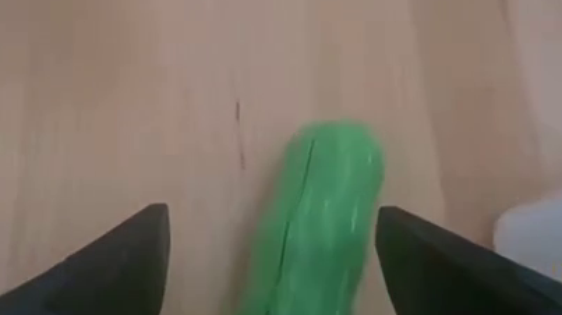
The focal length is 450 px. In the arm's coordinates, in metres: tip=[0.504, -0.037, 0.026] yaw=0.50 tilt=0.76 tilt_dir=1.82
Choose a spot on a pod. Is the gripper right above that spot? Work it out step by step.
Pod: pixel (313, 258)
Spot straight below the gripper: (251, 245)
Offset right in the image ≈ 0.013 m
Offset up in the image ≈ -0.005 m
Image right, in the arm's axes = (cos(yaw), sin(yaw)) = (cos(0.50), sin(0.50)) = (0.878, 0.479)
Image up, in the arm's axes = (-sin(yaw), cos(yaw)) = (-0.479, 0.878)
Move = offset right × image right + offset up × image up = 0.013 × (0.878, 0.479) + (-0.005) × (-0.479, 0.878) = (0.014, 0.002) m
Goal = tip + move = (0.504, -0.037) + (0.014, 0.002) = (0.518, -0.035) m
Distance to move = √(0.014² + 0.002²) = 0.014 m
Lined up (within 0.02 m)? 0.014 < 0.02, so yes
